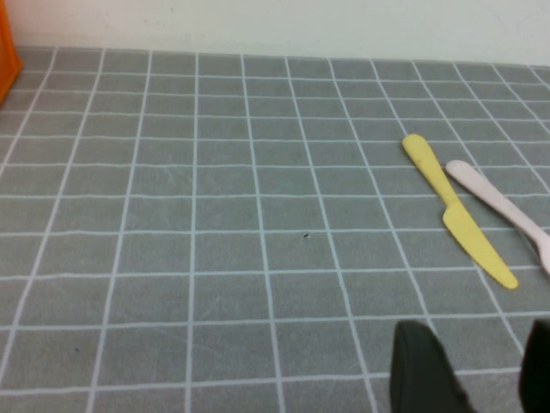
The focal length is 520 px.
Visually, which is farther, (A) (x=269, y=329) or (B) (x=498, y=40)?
(B) (x=498, y=40)

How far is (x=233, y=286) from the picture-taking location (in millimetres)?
340

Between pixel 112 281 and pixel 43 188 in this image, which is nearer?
pixel 112 281

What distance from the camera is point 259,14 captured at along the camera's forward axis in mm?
540

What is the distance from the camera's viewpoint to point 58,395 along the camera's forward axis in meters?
0.277

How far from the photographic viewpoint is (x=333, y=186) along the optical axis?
42.4cm

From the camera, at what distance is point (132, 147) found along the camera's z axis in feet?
1.429

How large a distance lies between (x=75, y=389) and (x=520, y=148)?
418 millimetres

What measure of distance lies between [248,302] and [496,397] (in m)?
0.156

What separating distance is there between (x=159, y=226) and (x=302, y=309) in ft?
0.393

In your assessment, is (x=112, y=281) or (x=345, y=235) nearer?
(x=112, y=281)

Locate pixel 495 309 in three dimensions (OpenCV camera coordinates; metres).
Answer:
(0.149, 0.061, 0.352)

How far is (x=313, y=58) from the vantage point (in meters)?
0.575

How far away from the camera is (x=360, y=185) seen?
0.428 metres

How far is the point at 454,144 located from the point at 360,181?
108 millimetres

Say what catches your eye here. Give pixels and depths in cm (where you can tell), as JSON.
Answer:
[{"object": "pale utensil", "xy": [498, 206], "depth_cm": 41.4}, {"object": "holder", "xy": [7, 44]}, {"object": "yellow knife", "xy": [457, 209], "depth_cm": 41.1}]

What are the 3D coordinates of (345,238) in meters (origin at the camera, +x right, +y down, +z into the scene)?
(0.053, 0.015, 0.383)

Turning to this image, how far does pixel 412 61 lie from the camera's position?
58.0 cm
